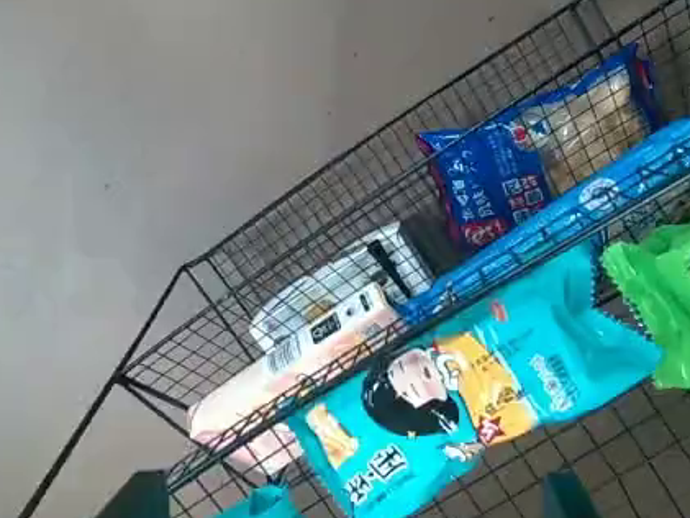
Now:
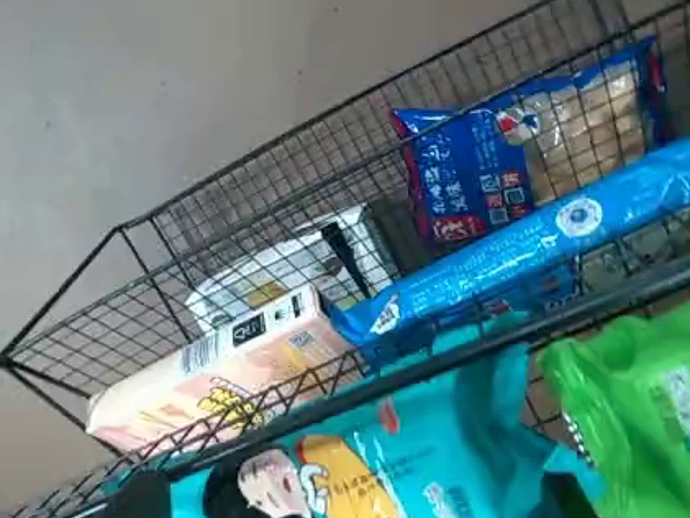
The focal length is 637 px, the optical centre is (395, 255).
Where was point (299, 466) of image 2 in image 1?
[435, 357]
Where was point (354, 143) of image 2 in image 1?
[384, 169]
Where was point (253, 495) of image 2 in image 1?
[400, 388]
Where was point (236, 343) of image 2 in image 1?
[316, 341]
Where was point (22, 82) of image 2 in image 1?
[81, 151]
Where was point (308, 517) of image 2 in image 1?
[444, 397]
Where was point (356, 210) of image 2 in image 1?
[393, 225]
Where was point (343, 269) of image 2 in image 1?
[387, 277]
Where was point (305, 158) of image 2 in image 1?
[342, 187]
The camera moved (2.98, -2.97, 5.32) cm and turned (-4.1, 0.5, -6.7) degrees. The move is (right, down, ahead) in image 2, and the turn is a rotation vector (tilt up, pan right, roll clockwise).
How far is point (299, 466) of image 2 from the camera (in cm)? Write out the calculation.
In image 1: (435, 357)
Lens distortion: small
Without the rotation = (435, 357) rotated by (4.1, -0.5, 6.7) degrees = (420, 314)
Parallax in y = 314 − 466 = -152 px
Pixels from centre = 314 − 255 = 59 px
Depth = (focal length × move down − pixels from centre × move ahead) ÷ parallax = (637 × (-2.97) − 59 × 5.32) ÷ (-152) = (-1891.89 − 313.88) ÷ (-152) = -2205.77 ÷ (-152) = 14.5 cm
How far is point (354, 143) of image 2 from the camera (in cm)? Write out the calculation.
In image 1: (384, 169)
Lens distortion: small
Without the rotation = (384, 169) rotated by (4.1, -0.5, 6.7) degrees = (391, 121)
Parallax in x = 391 − 354 = 37 px
Pixels from centre = 391 − 395 = -4 px
Depth = (focal length × move right − pixels from centre × move ahead) ÷ parallax = (637 × 2.98 − (-4) × 5.32) ÷ 37 = (1898.26 − (-21.28)) ÷ 37 = 1919.54 ÷ 37 = 51.9 cm
